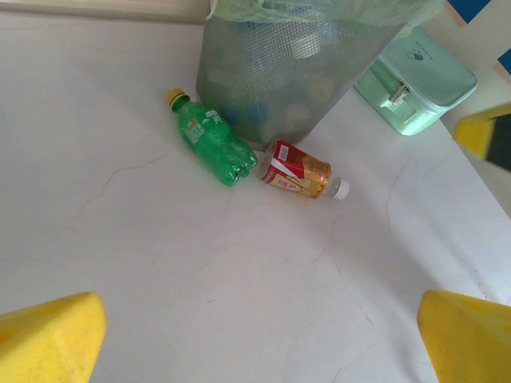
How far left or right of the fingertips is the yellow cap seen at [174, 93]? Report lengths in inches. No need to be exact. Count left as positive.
5
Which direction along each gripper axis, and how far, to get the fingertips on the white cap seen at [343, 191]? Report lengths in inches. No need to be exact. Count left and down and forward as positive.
[-5, 5, 14]
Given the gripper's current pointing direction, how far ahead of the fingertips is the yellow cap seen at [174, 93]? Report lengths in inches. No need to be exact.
15
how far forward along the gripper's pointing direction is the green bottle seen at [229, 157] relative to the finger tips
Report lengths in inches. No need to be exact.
13
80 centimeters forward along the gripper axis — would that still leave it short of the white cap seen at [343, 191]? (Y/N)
N
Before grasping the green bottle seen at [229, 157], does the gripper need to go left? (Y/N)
Y
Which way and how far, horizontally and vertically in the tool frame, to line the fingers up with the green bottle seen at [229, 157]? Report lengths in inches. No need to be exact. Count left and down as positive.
[2, 3]
